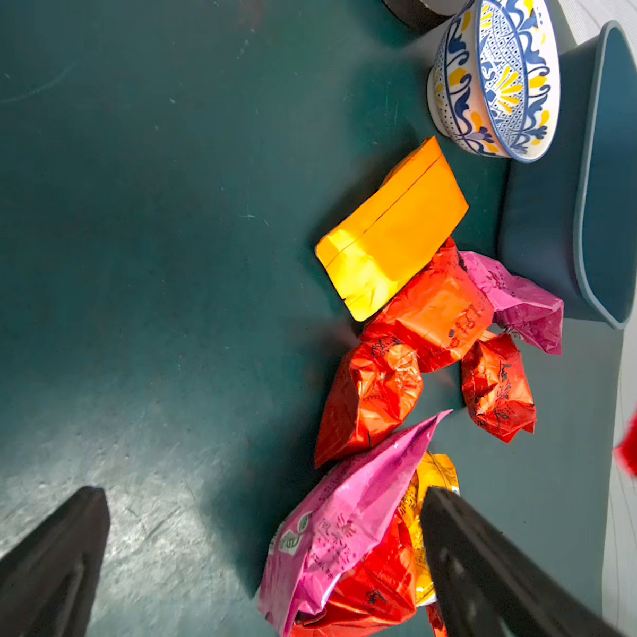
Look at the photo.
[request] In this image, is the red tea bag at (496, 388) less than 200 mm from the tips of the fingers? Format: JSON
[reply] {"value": false}
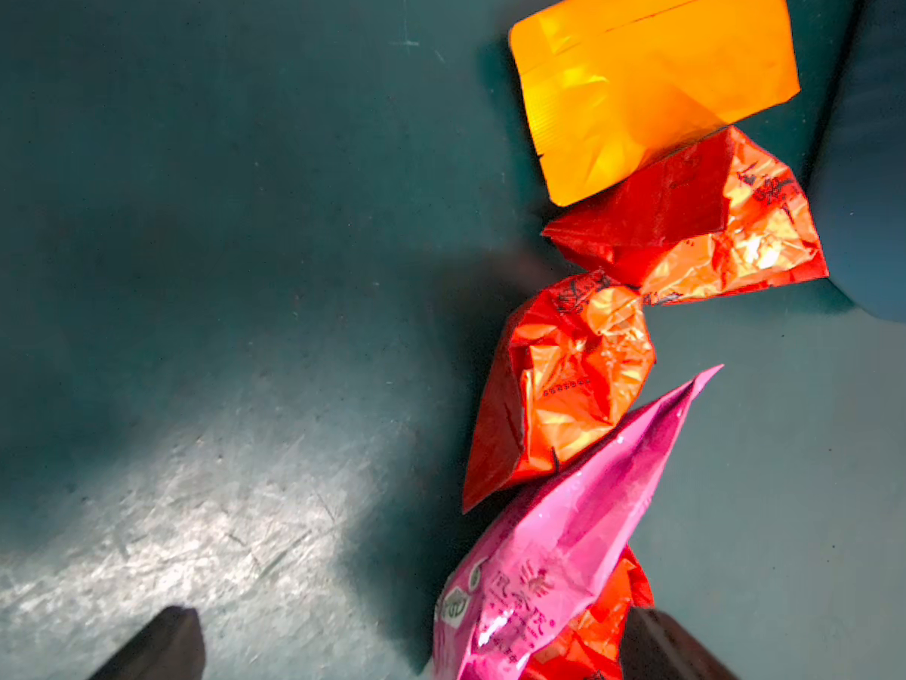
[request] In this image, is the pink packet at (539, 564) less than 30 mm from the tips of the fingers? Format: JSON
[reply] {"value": false}
